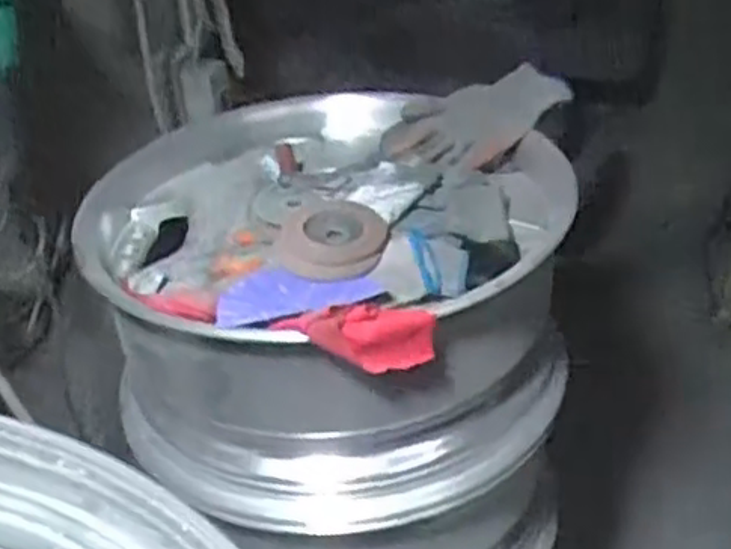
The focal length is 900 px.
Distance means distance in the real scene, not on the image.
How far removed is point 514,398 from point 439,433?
100 mm

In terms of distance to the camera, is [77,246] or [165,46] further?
[165,46]

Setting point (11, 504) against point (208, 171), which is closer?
point (11, 504)

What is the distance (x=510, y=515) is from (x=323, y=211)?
1.247 ft

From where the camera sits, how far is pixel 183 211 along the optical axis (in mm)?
939

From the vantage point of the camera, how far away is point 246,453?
829mm

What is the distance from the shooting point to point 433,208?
0.86 m

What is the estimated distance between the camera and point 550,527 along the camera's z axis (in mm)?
1071

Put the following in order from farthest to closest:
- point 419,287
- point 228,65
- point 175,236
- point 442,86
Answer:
point 442,86 → point 228,65 → point 175,236 → point 419,287

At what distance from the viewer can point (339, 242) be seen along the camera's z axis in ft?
2.62

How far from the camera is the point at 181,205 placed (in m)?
0.94

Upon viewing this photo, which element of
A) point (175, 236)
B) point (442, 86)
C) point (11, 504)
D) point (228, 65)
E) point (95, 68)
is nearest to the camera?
point (11, 504)

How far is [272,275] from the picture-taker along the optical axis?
0.75 m

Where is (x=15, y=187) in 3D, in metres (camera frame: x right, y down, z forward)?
(-0.357, -0.089, 0.916)

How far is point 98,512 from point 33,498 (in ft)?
0.12

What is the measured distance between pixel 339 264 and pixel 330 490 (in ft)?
0.69

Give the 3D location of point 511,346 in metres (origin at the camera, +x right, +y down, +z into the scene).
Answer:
(0.135, 0.066, 0.832)

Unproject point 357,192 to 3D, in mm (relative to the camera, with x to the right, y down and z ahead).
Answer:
(-7, -78, 858)

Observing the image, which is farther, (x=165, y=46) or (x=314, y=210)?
(x=165, y=46)

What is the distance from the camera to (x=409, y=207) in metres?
0.85

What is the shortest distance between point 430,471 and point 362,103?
1.400ft

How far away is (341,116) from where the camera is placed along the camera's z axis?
40.74 inches

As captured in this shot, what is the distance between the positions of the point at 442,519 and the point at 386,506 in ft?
0.24
